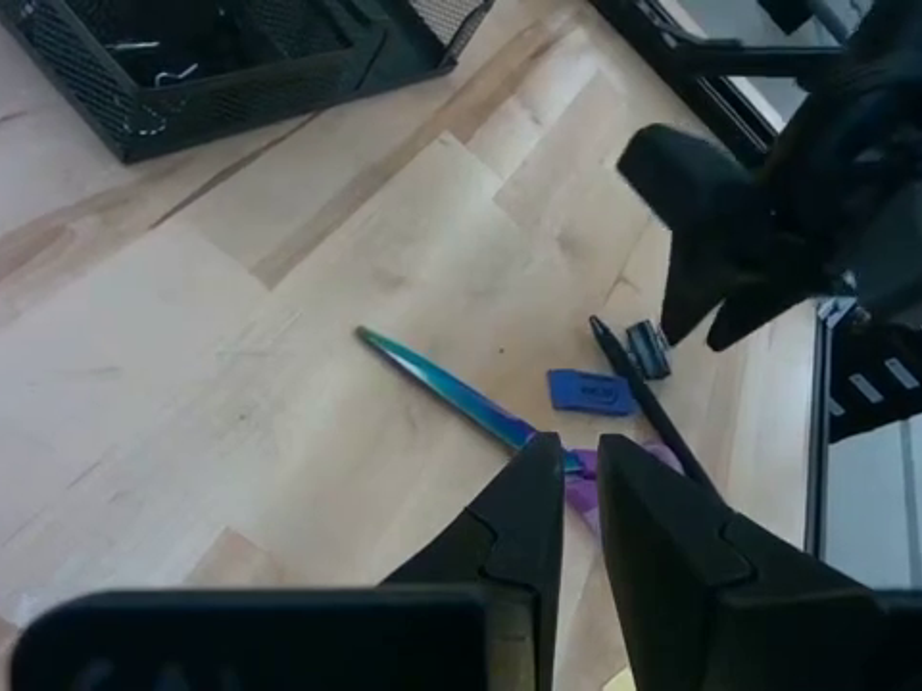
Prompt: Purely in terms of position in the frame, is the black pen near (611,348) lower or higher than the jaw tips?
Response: higher

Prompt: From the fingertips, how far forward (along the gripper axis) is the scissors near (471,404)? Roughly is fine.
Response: 15 cm

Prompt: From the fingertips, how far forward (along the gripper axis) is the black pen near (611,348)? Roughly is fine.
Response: 23 cm

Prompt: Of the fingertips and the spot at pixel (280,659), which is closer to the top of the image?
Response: the fingertips

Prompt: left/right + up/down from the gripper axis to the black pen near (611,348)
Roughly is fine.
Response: 4 cm right, 6 cm down

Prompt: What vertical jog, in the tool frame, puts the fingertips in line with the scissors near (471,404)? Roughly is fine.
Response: 6 cm down

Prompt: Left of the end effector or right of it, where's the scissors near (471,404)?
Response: left

